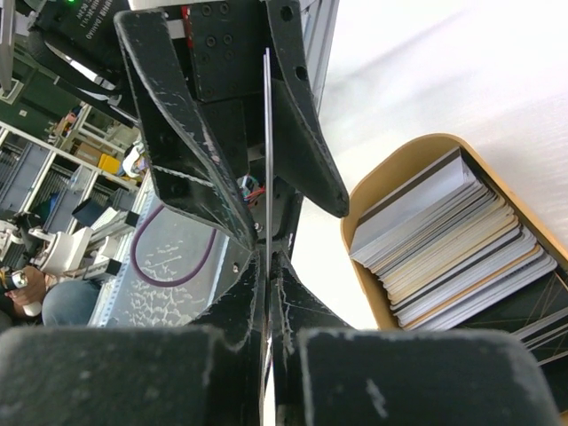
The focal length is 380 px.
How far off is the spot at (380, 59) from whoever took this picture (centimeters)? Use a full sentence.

Relative to the camera, the spot at (380, 59) sits at a depth of 41.0 cm.

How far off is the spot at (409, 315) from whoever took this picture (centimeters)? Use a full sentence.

Relative to the camera, the spot at (409, 315) sits at a depth of 22.9 cm.

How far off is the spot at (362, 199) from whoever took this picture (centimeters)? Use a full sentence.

Relative to the camera, the spot at (362, 199) sits at a depth of 28.7 cm.

